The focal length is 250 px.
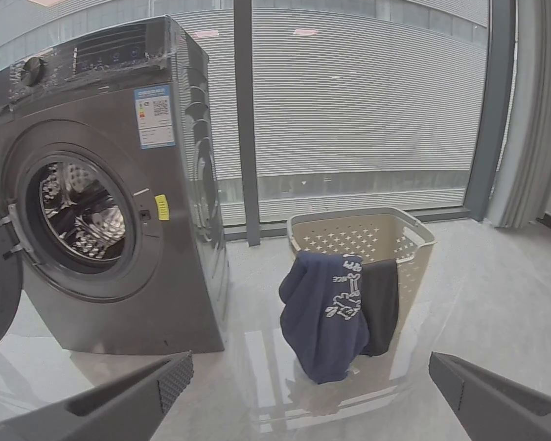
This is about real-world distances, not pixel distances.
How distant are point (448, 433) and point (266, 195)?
1.243 m

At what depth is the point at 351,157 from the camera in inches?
52.00

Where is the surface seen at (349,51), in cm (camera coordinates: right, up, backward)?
(34.5, 83.8, -108.0)

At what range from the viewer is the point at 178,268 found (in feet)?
1.859

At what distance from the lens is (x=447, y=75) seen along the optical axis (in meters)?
1.153

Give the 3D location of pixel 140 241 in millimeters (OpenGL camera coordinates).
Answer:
(-303, -44, -537)

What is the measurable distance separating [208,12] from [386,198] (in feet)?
4.464

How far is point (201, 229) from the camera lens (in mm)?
596

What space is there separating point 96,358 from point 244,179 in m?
0.910

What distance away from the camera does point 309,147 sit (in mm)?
1275

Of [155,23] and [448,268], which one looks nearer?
[155,23]

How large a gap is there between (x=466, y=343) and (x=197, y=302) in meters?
0.835

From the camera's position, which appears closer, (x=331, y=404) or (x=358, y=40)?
(x=331, y=404)

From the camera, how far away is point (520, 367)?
0.496m

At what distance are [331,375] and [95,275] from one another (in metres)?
0.640

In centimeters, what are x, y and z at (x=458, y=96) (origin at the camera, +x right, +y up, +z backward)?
(108.1, 76.5, -121.0)

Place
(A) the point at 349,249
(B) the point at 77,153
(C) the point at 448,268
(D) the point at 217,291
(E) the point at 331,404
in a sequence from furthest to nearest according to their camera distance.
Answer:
1. (C) the point at 448,268
2. (A) the point at 349,249
3. (D) the point at 217,291
4. (E) the point at 331,404
5. (B) the point at 77,153

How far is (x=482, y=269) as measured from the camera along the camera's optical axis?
3.161 feet

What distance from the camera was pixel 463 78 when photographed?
116.1cm

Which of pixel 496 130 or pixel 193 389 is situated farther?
pixel 496 130

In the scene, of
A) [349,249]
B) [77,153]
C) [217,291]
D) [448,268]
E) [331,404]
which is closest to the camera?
[77,153]

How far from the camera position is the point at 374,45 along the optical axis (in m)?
1.072

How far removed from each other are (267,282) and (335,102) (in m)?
0.926
